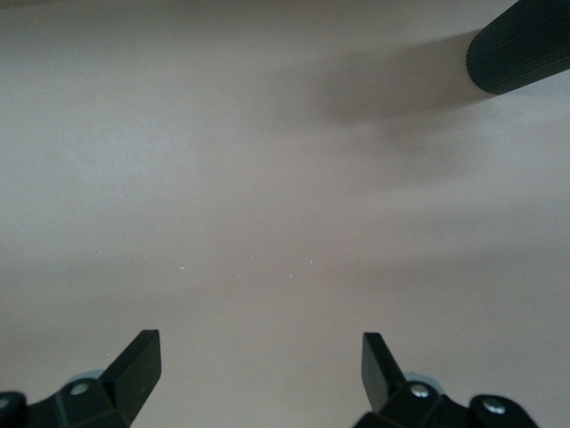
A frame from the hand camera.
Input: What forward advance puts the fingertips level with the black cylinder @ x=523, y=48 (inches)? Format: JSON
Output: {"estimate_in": 8.8}
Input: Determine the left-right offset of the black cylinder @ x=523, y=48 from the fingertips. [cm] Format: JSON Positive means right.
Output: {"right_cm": 26.4}
